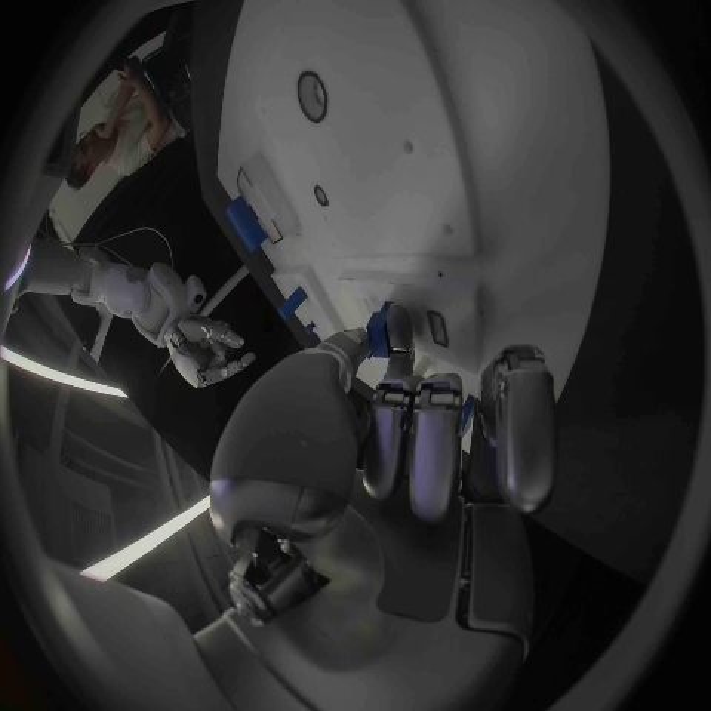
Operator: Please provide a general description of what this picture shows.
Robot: A robotic hand with metallic fingers grips a small blue item near a large white panel, while a second robotic hand and a person are visible in the background.
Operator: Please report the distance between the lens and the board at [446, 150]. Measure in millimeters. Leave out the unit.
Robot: 50
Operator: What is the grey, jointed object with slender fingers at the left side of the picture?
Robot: It is a robotic arm with a hand.
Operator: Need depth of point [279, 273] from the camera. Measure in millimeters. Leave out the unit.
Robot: 282
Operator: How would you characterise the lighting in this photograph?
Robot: Dim, with dark edges.
